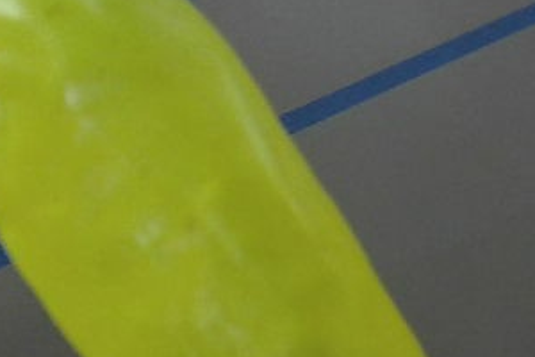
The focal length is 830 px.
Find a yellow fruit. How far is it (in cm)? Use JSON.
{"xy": [141, 182], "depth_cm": 13.6}
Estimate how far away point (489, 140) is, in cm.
37.8
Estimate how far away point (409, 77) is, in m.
0.383
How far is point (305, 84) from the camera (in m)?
0.374
